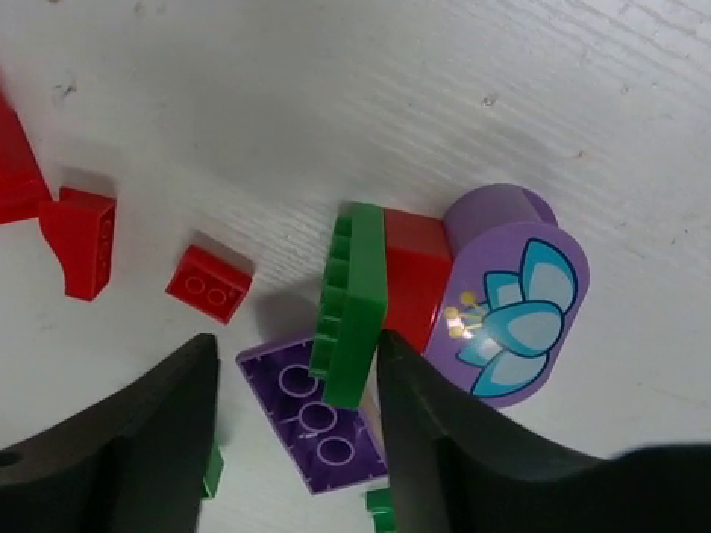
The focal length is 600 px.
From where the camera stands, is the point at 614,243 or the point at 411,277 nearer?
the point at 411,277

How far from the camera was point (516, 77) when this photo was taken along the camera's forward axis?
0.574ft

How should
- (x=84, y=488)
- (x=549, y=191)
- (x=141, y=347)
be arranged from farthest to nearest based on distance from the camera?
(x=141, y=347), (x=549, y=191), (x=84, y=488)

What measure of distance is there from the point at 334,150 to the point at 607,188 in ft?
0.279

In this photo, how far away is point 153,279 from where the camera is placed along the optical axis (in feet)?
0.673

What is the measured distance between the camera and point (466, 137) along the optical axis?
0.599ft

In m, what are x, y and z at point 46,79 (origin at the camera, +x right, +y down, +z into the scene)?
(-0.094, -0.057, 0.176)

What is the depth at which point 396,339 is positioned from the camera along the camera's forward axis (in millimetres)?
134

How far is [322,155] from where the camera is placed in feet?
0.608

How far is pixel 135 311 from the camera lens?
0.211 meters

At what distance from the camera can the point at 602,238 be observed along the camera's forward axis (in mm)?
196

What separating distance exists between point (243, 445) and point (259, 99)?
0.136 meters

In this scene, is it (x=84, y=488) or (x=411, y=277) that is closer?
(x=84, y=488)

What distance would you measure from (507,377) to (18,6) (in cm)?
18.0

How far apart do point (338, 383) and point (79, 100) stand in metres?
0.118

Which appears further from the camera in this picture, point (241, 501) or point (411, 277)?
point (241, 501)

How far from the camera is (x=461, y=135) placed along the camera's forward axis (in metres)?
0.182

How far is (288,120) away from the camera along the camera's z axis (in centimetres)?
18.1

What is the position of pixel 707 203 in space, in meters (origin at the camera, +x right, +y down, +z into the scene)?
(0.109, -0.019, 0.191)

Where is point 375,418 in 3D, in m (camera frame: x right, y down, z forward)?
(0.007, 0.053, 0.209)

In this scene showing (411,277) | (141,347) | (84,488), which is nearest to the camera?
(84,488)

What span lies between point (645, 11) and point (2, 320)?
23.3 centimetres
